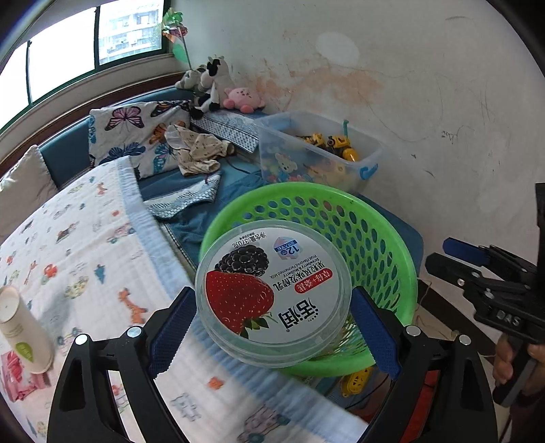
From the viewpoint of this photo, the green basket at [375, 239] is 29.8 cm away.
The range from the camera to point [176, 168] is 88.1 cm.
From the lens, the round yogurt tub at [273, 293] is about 10.5 cm away.
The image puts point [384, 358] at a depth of 6.5 cm.
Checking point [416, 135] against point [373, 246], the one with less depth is point [373, 246].
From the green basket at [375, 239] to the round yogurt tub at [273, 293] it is 25.2 cm.
